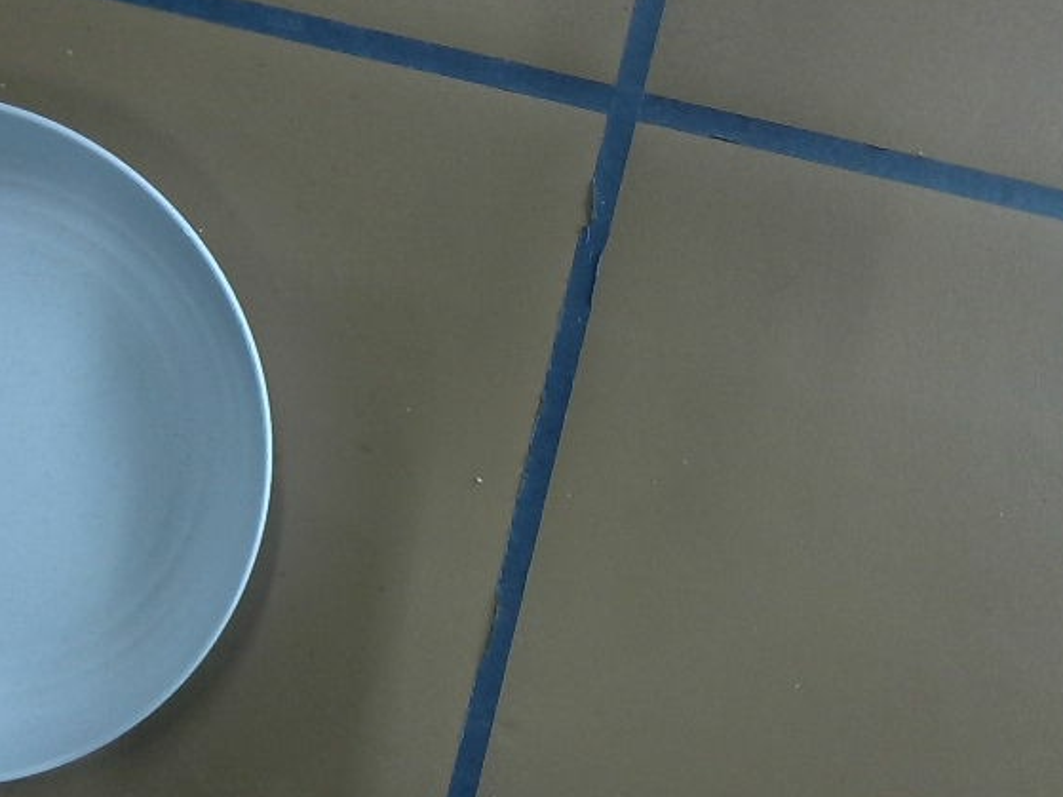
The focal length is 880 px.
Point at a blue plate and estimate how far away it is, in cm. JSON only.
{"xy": [59, 447], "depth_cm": 30.7}
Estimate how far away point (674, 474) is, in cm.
31.5
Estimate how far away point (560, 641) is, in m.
0.318
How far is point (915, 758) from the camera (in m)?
0.321
